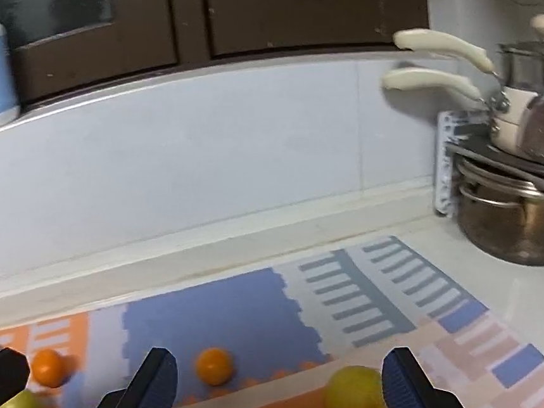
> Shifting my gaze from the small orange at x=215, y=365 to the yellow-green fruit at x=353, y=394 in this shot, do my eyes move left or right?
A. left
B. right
B
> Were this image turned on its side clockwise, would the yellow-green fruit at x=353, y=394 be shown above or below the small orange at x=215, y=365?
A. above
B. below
B
